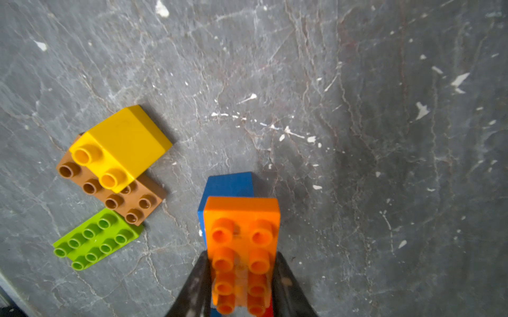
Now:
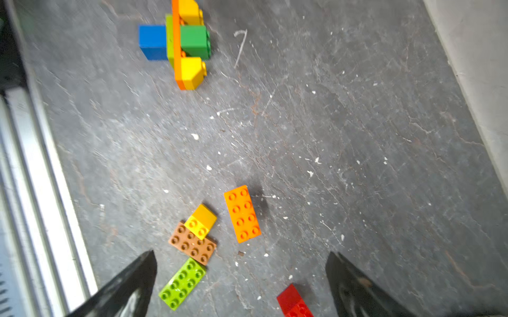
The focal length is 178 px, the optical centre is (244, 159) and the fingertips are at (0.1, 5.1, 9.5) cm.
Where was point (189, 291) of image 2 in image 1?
[113, 250]
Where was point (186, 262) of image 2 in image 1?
[99, 213]
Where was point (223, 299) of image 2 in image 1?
[171, 269]
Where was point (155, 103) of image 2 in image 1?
out of view
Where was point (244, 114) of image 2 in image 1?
out of view
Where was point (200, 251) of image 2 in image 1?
[127, 203]
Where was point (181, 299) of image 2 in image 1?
[96, 260]
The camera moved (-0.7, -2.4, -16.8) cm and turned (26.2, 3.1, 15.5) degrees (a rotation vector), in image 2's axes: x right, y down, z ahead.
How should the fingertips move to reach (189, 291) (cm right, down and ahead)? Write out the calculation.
Match in image 1: (113, 250)
Lens distortion: small
Without the rotation = (113, 250) rotated by (-26.2, -3.1, -15.5) degrees = (76, 478)
Disparity in y = 478 − 291 = 187 px
Pixels from centre = 478 − 159 = 319 px
Depth = (focal length × move down − pixels from centre × move ahead) ÷ disparity = (178 × (-2.4) − 319 × (-16.8)) ÷ 187 = (-427.2 − (-5359.2)) ÷ 187 = 4932 ÷ 187 = 26.4 cm
Right of the camera ≈ -8.1 cm
Down from the camera ≈ 18.4 cm
Offset = (right, down, depth) − fingertips = (-8.1, 18.4, 26.4) − (0.1, 5.1, 9.5) = (-8.2, 13.3, 16.9) cm
Between the fingers? no
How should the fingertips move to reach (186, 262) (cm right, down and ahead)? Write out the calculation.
Match in image 1: (99, 213)
Lens distortion: small
Without the rotation = (99, 213) rotated by (-26.2, -3.1, -15.5) degrees = (61, 398)
Disparity in y = 398 − 262 = 136 px
Pixels from centre = 398 − 159 = 239 px
Depth = (focal length × move down − pixels from centre × move ahead) ÷ disparity = (178 × (-2.4) − 239 × (-16.8)) ÷ 136 = (-427.2 − (-4015.2)) ÷ 136 = 3588 ÷ 136 = 26.4 cm
Right of the camera ≈ -8.6 cm
Down from the camera ≈ 14.3 cm
Offset = (right, down, depth) − fingertips = (-8.6, 14.3, 26.4) − (0.1, 5.1, 9.5) = (-8.7, 9.2, 16.9) cm
Between the fingers? no
